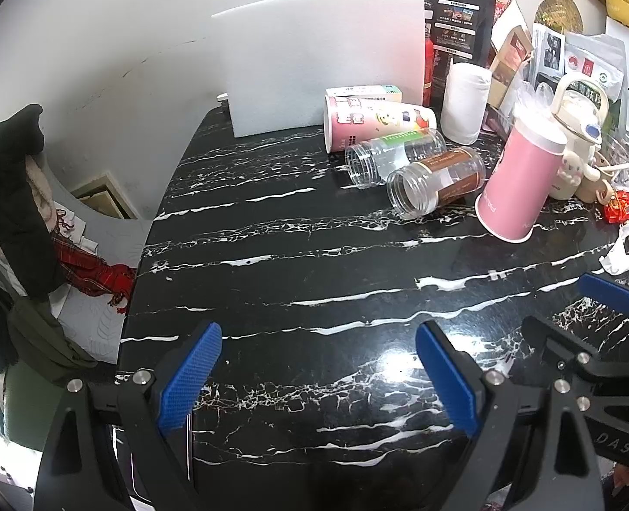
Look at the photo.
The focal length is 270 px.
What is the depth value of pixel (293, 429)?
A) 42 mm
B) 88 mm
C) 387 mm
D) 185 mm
D)

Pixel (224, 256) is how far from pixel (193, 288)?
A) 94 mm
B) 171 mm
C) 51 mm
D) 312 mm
C)

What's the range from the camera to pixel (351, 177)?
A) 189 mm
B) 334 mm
B)

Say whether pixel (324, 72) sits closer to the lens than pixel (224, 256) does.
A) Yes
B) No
B)

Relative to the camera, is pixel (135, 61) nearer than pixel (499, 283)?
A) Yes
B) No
B)

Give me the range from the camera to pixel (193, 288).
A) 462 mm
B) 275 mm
B)

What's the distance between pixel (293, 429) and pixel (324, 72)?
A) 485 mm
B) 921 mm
A)

